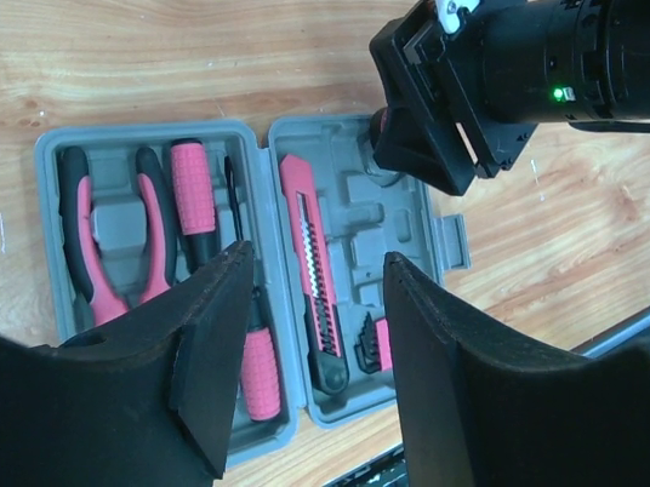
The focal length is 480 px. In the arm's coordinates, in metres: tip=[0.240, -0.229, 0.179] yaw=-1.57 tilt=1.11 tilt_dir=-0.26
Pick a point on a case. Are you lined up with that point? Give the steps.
Case: at (377, 211)
Going straight down, the gripper lands at: (198, 269)
Offset right in the image ≈ 0.127 m
Offset up in the image ≈ 0.047 m
Image right, in the arm's axes = (cos(yaw), sin(yaw)) = (cos(-1.57), sin(-1.57)) = (0.001, -1.000)
Image up, in the arm's axes = (-sin(yaw), cos(yaw)) = (1.000, 0.001)
Move = offset right * image right + offset up * image up = 0.127 * (0.001, -1.000) + 0.047 * (1.000, 0.001) = (0.047, -0.127) m
Target = tip + move = (0.240, -0.229) + (0.047, -0.127) = (0.287, -0.356) m
Distance to move = sqrt(0.047^2 + (-0.127)^2) = 0.135 m
Lined up (within 0.02 m)? 0.135 >= 0.02, so no
